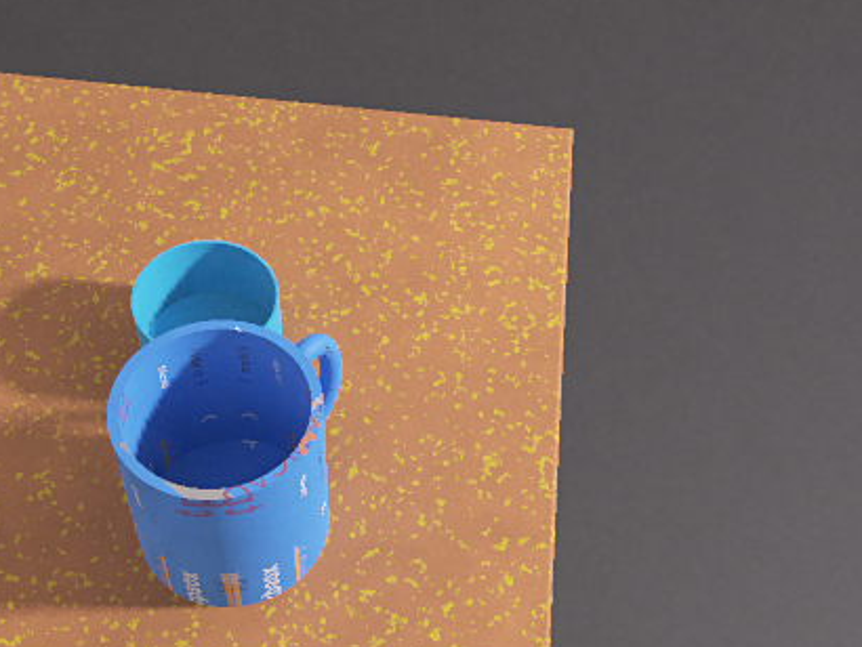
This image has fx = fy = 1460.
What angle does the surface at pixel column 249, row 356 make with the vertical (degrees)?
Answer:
0 deg.
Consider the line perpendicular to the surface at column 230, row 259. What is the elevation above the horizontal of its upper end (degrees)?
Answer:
0 deg.
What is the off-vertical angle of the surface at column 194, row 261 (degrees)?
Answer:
0 deg.
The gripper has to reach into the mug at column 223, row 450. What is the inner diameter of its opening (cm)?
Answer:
7.6 cm.
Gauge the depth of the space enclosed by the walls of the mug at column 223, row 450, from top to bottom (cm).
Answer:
8.9 cm.
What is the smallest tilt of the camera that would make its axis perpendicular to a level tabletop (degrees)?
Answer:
35 deg.
